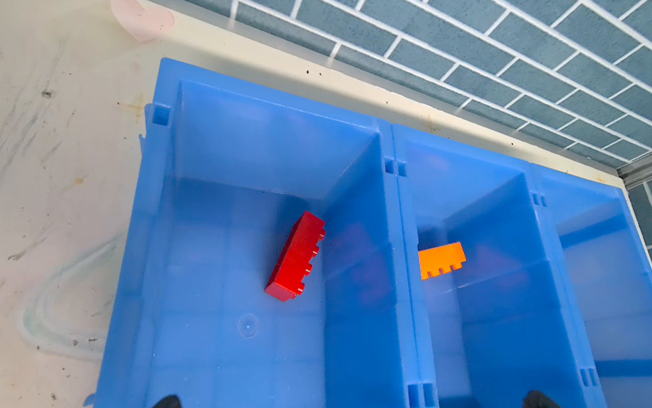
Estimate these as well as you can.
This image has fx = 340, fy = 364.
Which would the camera see as farther away: pixel (x=304, y=1) or pixel (x=60, y=79)?
=> pixel (x=304, y=1)
What's the z-distance of pixel (x=462, y=231) from the camera?
=> approximately 35.2 cm
Which of pixel (x=499, y=143) or pixel (x=277, y=148) is the shorter distance from the camera?
=> pixel (x=277, y=148)
Give me the depth of pixel (x=88, y=20).
=> approximately 31.9 cm
